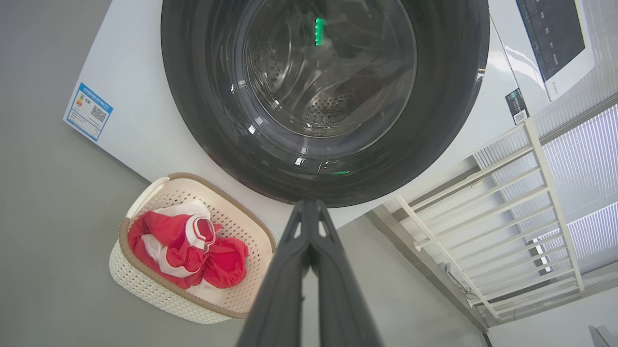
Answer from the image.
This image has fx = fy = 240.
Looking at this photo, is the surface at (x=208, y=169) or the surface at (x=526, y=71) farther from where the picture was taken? the surface at (x=208, y=169)
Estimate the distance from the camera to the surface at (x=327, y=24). 0.381m
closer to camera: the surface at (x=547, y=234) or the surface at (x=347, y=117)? the surface at (x=347, y=117)
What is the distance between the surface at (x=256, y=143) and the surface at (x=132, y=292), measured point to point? 0.325m
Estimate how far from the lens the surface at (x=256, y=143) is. 0.447m
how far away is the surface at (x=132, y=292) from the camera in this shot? 0.375m
